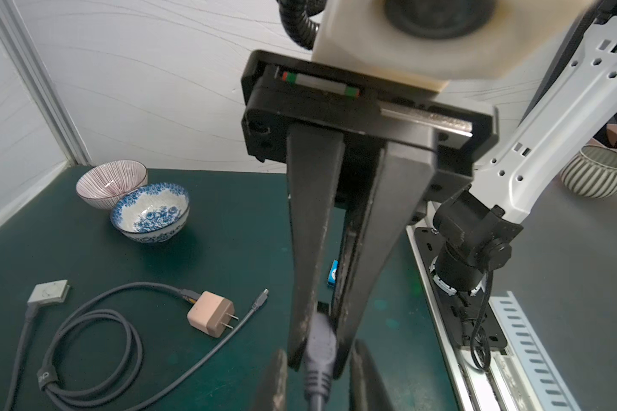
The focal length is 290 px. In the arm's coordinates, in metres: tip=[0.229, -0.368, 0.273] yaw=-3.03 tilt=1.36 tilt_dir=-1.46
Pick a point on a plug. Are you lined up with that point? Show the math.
Plug: at (209, 316)
Where the gripper would land if lowered straight down: (306, 365)
Error right in the image ~ -0.121 m
Error up in the image ~ 0.157 m
Image right, in the arm's axes = (cos(yaw), sin(yaw)) = (cos(-3.03), sin(-3.03)) = (-0.994, -0.111)
Image up, in the arm's axes = (-sin(yaw), cos(yaw)) = (0.111, -0.994)
Move = error right * image right + error up * image up = -0.121 * (-0.994, -0.111) + 0.157 * (0.111, -0.994) = (0.138, -0.143) m
Goal = tip + move = (0.229, -0.368) + (0.138, -0.143) = (0.367, -0.511) m
Distance to move = sqrt(0.138**2 + (-0.143)**2) = 0.199 m
Lined up (within 0.02 m)? 0.199 >= 0.02, so no
